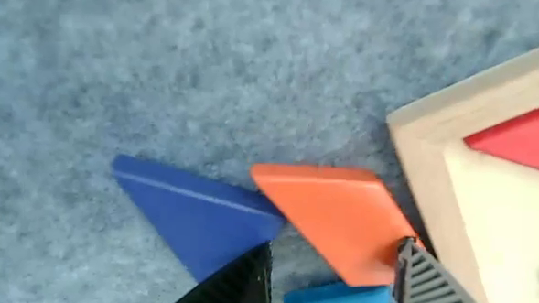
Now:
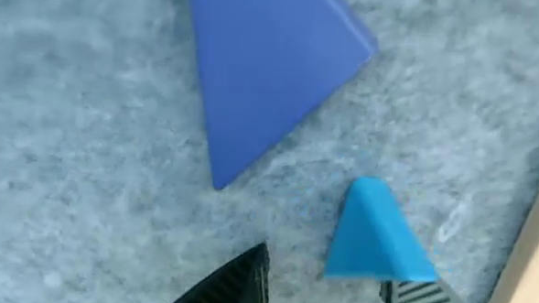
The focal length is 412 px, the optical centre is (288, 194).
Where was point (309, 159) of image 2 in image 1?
hidden
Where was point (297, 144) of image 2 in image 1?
hidden
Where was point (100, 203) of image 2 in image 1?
out of view
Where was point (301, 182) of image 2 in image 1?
hidden
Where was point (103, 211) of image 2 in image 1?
out of view
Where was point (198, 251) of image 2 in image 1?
out of view
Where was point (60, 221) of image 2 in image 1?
out of view
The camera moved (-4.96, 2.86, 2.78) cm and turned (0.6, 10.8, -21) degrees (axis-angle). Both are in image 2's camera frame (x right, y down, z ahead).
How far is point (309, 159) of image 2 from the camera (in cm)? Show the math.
Same point in image 1: hidden, so can't triangulate
Estimated depth ≈ 9.7 cm
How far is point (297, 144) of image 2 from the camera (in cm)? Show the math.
Same point in image 1: hidden, so can't triangulate
Estimated depth ≈ 9.4 cm
